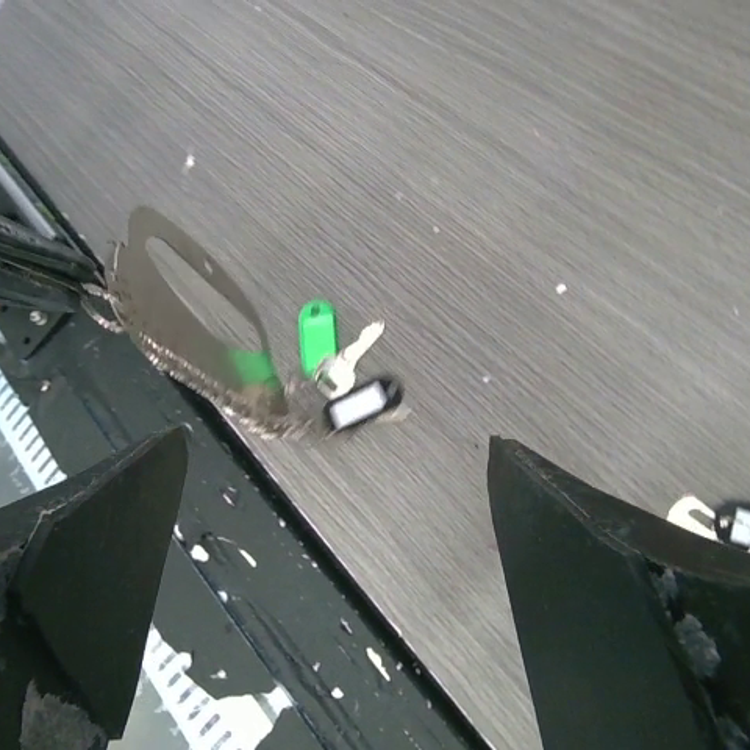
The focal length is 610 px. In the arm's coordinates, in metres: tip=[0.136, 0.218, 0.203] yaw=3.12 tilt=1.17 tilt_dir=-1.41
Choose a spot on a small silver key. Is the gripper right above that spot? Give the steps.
Small silver key: at (336, 374)
Going straight down, the gripper lands at: (478, 497)
Error right in the picture: about -0.079 m
Error up in the picture: about 0.072 m
Picture right, in the arm's axes = (cos(yaw), sin(yaw)) = (cos(3.12), sin(3.12)) = (-1.000, 0.022)
Picture up, in the arm's axes = (-sin(yaw), cos(yaw)) = (-0.022, -1.000)
Move = error right * picture right + error up * picture up = -0.079 * (-1.000, 0.022) + 0.072 * (-0.022, -1.000) = (0.077, -0.074) m
Goal = tip + move = (0.136, 0.218) + (0.077, -0.074) = (0.213, 0.144) m
Length of the move = sqrt(0.077^2 + (-0.074)^2) = 0.107 m
Lined up (within 0.02 m)? 0.107 >= 0.02, so no
